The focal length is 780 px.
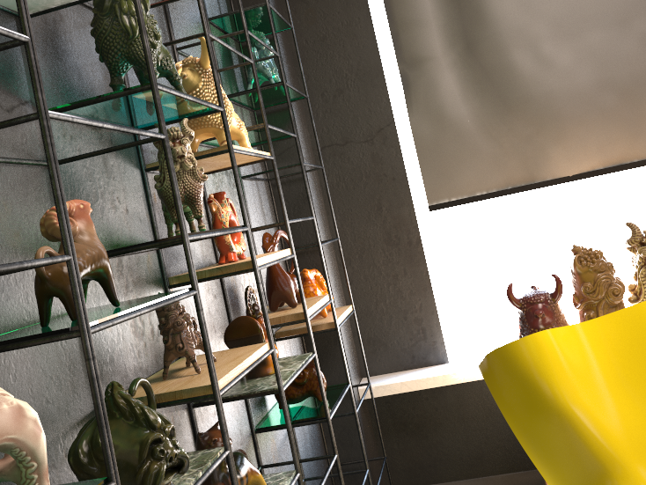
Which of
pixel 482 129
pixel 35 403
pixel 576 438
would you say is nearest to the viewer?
pixel 35 403

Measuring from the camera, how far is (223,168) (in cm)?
265

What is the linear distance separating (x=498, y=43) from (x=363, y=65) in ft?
2.18

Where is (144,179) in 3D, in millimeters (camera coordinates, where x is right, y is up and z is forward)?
(-502, 178, 2172)

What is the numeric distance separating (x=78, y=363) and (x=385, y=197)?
2.43 meters

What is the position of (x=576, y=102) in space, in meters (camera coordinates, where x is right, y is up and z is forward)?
(1.20, 0.66, 3.68)

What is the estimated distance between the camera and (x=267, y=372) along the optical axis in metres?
2.37

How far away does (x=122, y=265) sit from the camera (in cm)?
195

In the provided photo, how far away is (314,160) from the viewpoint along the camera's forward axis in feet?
12.9

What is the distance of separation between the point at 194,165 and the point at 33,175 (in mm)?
396

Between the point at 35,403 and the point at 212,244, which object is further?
the point at 212,244

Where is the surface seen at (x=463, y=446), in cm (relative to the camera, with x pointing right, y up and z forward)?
(68, -98, 390)

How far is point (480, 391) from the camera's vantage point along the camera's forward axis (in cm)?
387

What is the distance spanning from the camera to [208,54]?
223 centimetres

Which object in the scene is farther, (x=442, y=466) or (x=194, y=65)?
(x=442, y=466)

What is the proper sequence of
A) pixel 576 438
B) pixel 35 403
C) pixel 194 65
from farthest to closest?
pixel 576 438 > pixel 194 65 > pixel 35 403

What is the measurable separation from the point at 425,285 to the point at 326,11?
57.6 inches

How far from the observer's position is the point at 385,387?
3.75m

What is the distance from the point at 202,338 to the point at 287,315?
1.03 meters

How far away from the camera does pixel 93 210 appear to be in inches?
72.6

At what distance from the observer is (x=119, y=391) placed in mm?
1330

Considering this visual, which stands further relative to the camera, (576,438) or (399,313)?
(399,313)

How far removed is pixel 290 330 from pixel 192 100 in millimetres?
1488
